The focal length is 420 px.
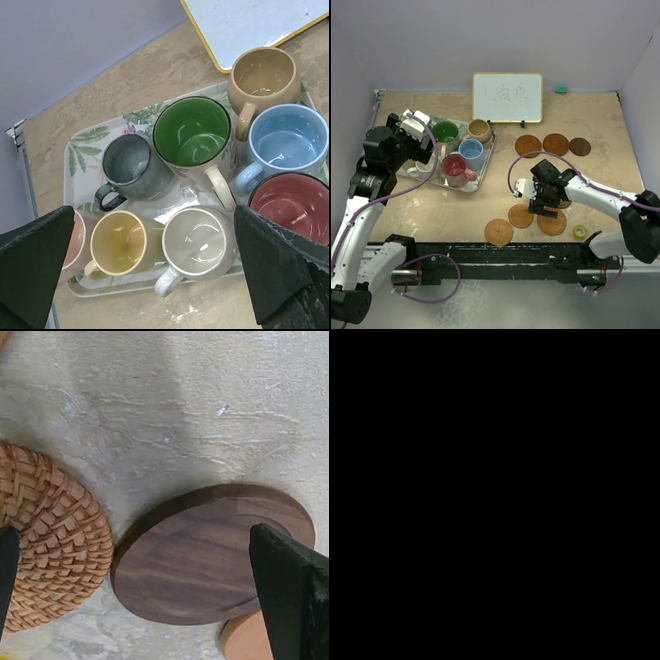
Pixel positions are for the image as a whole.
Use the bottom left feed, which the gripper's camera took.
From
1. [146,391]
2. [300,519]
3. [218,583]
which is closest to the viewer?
[146,391]

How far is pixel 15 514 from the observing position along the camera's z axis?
0.14 metres

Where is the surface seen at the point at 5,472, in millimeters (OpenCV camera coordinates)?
(-51, -7, 131)

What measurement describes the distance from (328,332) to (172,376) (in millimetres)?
48

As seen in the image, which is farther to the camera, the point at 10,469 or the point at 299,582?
the point at 10,469

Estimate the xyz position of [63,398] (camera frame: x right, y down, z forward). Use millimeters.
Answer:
(-30, -29, 123)

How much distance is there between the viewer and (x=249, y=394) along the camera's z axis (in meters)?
0.14

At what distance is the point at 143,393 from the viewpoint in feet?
0.42

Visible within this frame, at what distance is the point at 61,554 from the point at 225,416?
3.20 inches

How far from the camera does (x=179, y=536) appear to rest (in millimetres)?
166

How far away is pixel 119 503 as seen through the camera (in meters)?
0.16

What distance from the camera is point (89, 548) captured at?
16.2cm

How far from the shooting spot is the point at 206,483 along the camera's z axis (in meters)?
0.16

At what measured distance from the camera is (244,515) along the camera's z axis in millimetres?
165

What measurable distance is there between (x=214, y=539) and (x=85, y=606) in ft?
0.24

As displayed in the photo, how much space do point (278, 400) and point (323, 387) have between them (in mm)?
16
